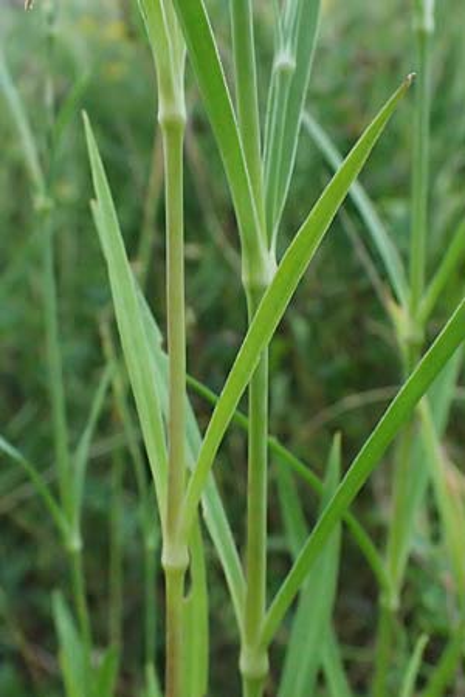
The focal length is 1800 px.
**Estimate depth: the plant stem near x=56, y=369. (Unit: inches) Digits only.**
15.3

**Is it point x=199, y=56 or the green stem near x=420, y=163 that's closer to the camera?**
point x=199, y=56

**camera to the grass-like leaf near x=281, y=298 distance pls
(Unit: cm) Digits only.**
27.6

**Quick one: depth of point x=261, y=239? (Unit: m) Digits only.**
0.285

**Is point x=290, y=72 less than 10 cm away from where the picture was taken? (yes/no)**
no

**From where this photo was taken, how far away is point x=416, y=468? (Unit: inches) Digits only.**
14.7

